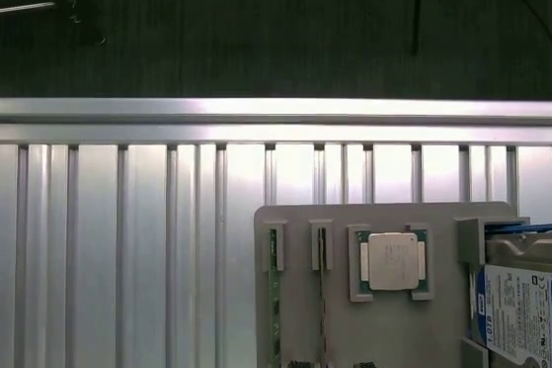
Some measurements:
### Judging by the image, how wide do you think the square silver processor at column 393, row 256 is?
about 0.04 meters

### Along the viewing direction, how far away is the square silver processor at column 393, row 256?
about 0.29 meters

